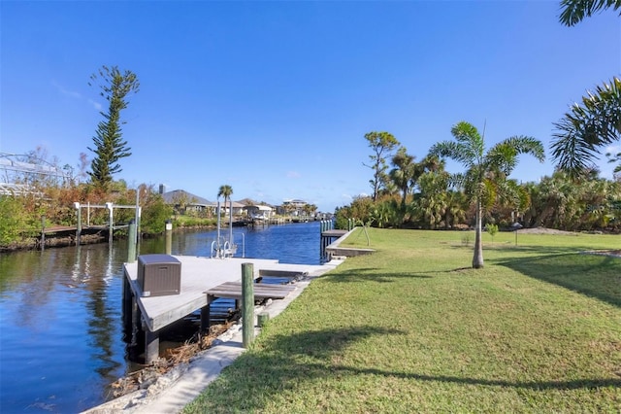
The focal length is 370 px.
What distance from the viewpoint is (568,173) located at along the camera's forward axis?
4969 mm

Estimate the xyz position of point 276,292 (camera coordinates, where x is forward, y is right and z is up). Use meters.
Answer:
(7.59, -0.71, -1.75)

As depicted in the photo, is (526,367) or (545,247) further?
(545,247)

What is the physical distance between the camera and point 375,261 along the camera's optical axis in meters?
10.9

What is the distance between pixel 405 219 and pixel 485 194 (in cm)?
2190

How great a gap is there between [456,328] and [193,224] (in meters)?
46.4

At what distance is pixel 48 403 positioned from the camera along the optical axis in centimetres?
490

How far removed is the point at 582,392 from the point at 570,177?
3.03 meters

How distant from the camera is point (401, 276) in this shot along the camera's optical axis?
8359 mm

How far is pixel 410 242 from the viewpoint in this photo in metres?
17.6

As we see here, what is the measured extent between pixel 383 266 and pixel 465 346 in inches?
226

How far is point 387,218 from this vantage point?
3006 centimetres

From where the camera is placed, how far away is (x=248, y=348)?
4398 millimetres

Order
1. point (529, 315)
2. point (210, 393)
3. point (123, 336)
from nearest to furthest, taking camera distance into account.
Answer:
point (210, 393), point (529, 315), point (123, 336)

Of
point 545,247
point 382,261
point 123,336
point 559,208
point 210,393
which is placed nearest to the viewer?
point 210,393

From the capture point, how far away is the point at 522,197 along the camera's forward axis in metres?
8.62

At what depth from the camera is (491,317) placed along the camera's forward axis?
5.15m

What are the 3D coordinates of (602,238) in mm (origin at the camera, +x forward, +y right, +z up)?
(20156, 15962, -1726)

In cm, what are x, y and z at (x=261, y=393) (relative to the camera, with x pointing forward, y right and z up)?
(324, -43, -164)

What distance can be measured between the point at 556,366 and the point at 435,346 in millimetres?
1150

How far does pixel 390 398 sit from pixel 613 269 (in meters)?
7.49

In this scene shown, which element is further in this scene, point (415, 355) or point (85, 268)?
point (85, 268)

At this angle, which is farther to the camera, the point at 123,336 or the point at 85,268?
the point at 85,268
